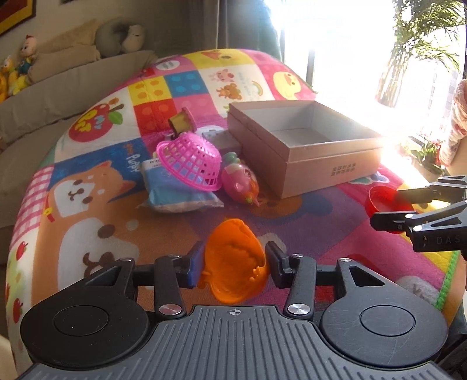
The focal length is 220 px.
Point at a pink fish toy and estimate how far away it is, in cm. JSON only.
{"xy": [241, 183], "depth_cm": 22.8}
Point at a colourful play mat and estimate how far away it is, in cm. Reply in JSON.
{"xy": [96, 240], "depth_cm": 20.2}
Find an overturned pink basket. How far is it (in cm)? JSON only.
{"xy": [190, 161], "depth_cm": 20.3}
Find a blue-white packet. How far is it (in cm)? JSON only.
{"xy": [175, 196], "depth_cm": 20.8}
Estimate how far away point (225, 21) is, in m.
0.736
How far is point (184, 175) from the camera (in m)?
0.203
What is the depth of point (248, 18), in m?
1.025
